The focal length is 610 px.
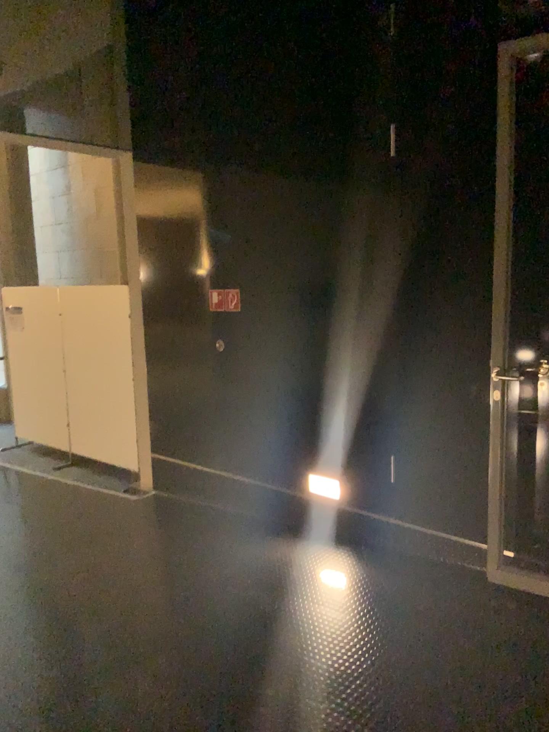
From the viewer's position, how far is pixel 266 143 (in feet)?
12.8

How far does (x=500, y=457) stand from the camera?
290 centimetres

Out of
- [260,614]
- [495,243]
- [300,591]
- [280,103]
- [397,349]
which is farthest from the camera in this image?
[280,103]

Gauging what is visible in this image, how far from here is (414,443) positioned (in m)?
3.48

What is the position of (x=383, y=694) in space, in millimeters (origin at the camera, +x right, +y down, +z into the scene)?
(421, 1291, 2338)

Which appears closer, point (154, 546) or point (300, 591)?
point (300, 591)

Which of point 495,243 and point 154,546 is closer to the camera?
point 495,243

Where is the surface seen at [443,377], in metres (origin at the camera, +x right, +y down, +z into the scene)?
(0.92, 0.11, 3.30)

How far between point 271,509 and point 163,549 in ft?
2.61

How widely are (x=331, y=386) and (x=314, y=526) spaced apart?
946mm

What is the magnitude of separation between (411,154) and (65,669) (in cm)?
300

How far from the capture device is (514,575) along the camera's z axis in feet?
9.86

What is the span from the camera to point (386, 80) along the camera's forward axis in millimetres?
3346

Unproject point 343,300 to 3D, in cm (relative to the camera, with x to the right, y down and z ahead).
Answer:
(42, -35, 365)

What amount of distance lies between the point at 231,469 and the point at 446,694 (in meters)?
2.44

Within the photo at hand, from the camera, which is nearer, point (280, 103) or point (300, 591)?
point (300, 591)

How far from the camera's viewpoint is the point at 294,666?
8.43 feet

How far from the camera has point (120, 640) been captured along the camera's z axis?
2.85 m

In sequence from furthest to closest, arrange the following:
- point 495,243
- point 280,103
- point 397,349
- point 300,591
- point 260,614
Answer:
point 280,103 > point 397,349 > point 300,591 > point 260,614 > point 495,243

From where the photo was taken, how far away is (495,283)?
2.79m

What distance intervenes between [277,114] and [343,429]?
2012mm

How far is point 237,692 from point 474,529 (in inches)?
62.2

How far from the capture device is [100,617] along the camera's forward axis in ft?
10.0
